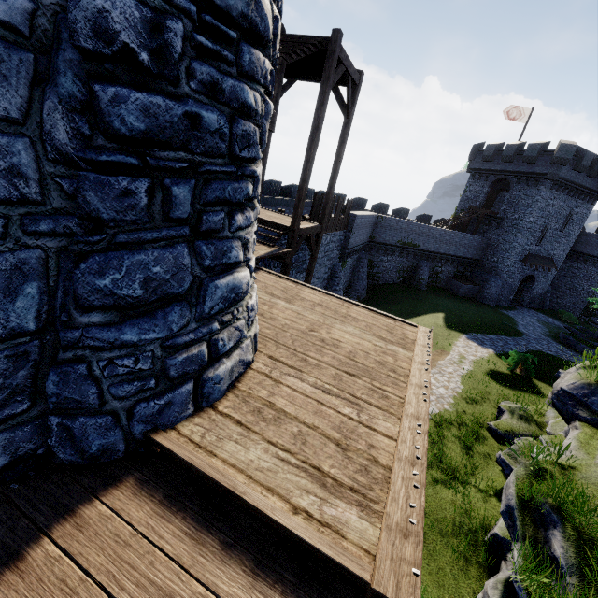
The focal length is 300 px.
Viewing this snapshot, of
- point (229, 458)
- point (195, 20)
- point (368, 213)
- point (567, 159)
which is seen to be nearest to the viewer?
point (195, 20)

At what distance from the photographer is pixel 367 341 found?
5.24m

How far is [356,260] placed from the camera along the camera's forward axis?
29812 mm

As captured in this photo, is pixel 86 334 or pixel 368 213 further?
pixel 368 213

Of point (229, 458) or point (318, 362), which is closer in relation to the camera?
point (229, 458)

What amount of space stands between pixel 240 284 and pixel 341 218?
58.3ft

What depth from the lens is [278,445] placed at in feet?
9.30

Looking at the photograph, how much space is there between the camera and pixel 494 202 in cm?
3750

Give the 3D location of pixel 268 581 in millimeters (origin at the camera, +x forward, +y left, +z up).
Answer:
(1984, 202, -1876)

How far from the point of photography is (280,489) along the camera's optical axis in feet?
7.95

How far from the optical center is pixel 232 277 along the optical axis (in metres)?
3.28

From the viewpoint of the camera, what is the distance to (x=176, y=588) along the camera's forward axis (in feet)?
6.08

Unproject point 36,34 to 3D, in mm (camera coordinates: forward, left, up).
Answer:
(1517, 1329, 1344)

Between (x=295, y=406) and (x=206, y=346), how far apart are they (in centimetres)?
119

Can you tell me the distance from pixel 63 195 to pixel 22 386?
4.35ft

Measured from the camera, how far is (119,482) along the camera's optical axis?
234cm

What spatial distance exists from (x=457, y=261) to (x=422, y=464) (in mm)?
37757

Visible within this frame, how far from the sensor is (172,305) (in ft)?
9.07

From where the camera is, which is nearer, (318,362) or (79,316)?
(79,316)

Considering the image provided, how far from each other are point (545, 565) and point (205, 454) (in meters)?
6.49

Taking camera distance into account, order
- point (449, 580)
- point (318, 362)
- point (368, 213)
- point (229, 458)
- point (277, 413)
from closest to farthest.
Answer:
point (229, 458), point (277, 413), point (318, 362), point (449, 580), point (368, 213)

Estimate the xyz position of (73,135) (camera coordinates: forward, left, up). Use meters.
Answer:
(1.81, 1.36, 0.99)

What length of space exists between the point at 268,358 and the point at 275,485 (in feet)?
5.91
